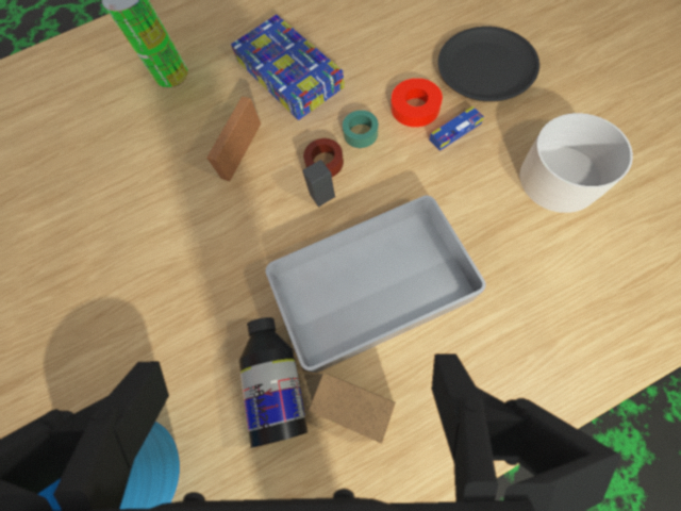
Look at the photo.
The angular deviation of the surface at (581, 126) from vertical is 1°.
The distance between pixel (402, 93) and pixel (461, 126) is 9.4 centimetres.
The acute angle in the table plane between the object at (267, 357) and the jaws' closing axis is 78°.
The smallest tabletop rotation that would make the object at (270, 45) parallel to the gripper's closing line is 51°.
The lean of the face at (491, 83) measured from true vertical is 90°.
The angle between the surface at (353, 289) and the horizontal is 0°.
